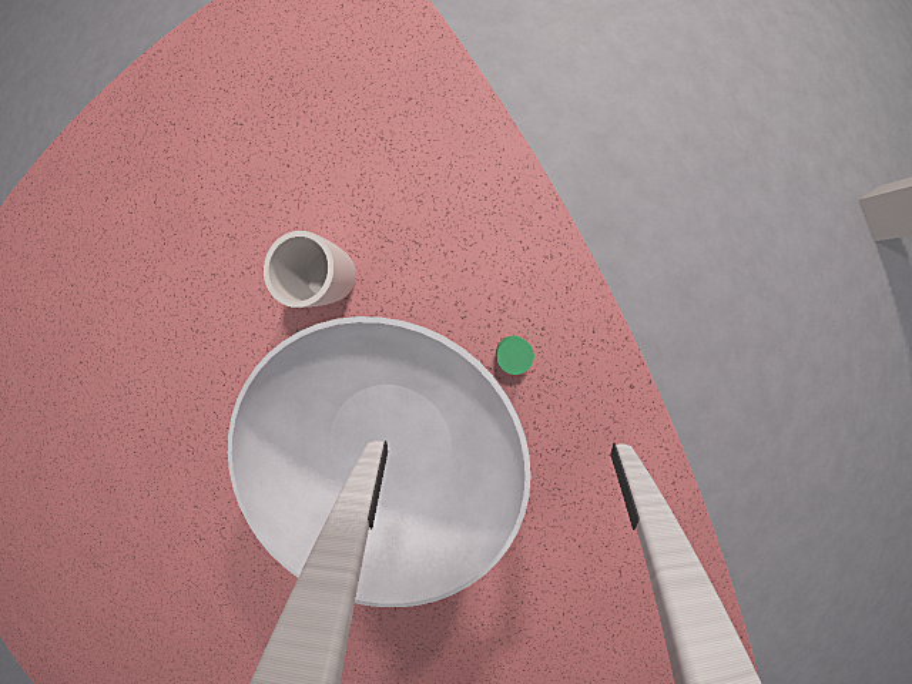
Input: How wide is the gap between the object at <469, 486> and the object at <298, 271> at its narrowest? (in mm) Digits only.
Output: 13
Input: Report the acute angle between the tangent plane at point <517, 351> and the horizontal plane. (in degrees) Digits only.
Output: 0
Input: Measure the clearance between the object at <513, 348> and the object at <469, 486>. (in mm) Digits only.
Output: 19
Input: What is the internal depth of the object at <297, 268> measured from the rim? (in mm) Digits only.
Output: 58
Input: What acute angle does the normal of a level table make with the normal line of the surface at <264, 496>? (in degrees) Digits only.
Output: 69
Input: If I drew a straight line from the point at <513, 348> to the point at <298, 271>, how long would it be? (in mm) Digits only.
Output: 154
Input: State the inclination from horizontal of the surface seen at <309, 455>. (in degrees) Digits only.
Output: 36
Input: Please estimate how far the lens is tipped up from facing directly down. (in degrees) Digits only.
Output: 5
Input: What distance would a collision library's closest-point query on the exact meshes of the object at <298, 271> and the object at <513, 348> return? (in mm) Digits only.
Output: 106
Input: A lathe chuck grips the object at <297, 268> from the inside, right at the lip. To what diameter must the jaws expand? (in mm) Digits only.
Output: 38
